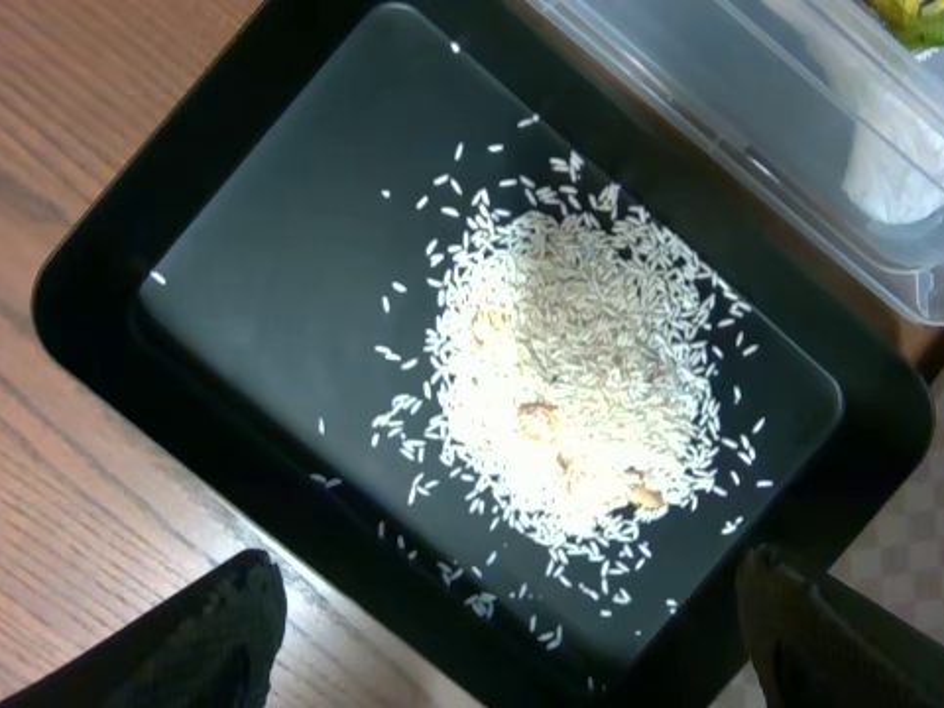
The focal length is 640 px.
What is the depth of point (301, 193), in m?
0.25
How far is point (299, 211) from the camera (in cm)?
24.6
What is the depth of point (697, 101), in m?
0.24
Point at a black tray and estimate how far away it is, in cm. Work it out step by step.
Pixel: (179, 343)
Edges: (184, 103), (736, 556)
Apparent span = sqrt((736 - 184)^2 + (556 - 103)^2) = 714 px
Actual span ≈ 26.4 cm
Distance from the camera = focal length * actual span / apparent span = 640 * 26.4 / 714 = 23.7 cm
